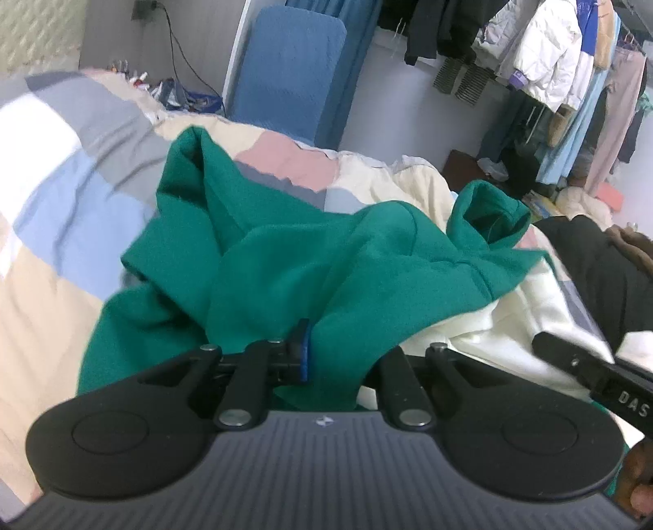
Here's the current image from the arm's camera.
The patchwork bedspread seen at (82, 163) or the blue chair seen at (286, 69): which one is nearer the camera? Answer in a sentence. Of the patchwork bedspread seen at (82, 163) and the blue chair seen at (286, 69), the lower depth value goes to the patchwork bedspread.
Pixel (519, 59) or pixel (404, 9): which one is nearer the camera? Answer in a sentence. Of pixel (519, 59) and pixel (404, 9), the lower depth value goes to pixel (519, 59).
Pixel (490, 457) or pixel (493, 375): which one is nearer the camera? Answer in a sentence. Of pixel (490, 457) and pixel (493, 375), the lower depth value goes to pixel (490, 457).
Pixel (511, 187) or pixel (454, 119): which one is nearer the camera? Answer in a sentence. Of pixel (511, 187) and pixel (454, 119), the lower depth value goes to pixel (511, 187).
i need the depth for pixel (272, 25)
Report lengths in centimetres. Answer in a sentence. Relative to the camera, pixel (272, 25) sits at a depth of 95.1 cm.
